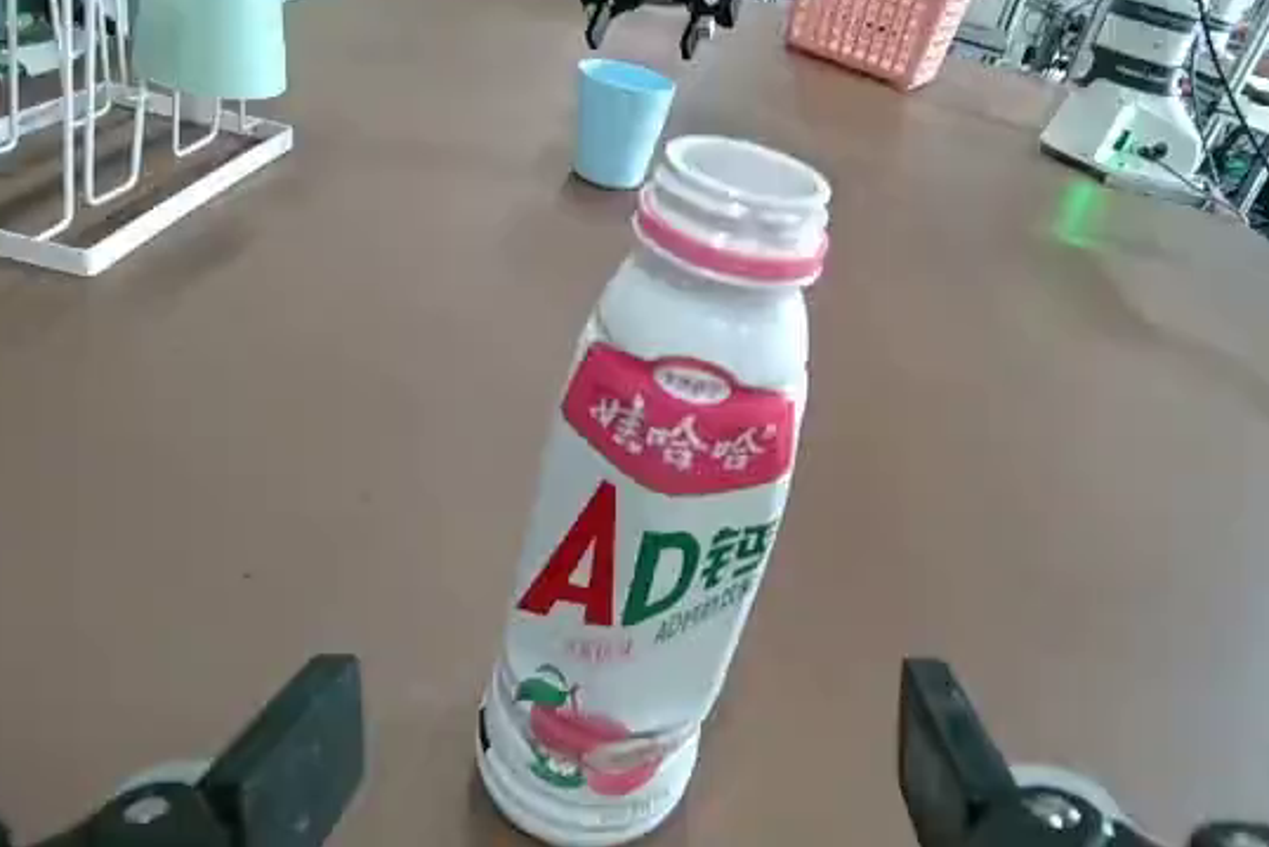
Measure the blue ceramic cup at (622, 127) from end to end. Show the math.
Actual size ≈ 10.3 cm
Edge pixels: (620, 188), (626, 65)
Size in pixels = √((626 - 620)² + (188 - 65)²) = 123 px
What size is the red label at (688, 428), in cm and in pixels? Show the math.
Actual size ≈ 5.1 cm
Edge pixels: (567, 398), (791, 454)
Size in pixels = √((791 - 567)² + (454 - 398)²) = 231 px
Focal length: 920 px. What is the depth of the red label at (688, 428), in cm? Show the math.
Depth = focal length × actual size / size in pixels = 920 × 5.1 / 231 = 20.3 cm
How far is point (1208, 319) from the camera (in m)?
0.810
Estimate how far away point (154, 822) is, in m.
0.094
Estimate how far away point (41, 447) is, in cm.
34.3
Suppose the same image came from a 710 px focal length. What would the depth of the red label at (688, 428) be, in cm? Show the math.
Depth = focal length × actual size / size in pixels = 710 × 5.1 / 231 = 15.7 cm
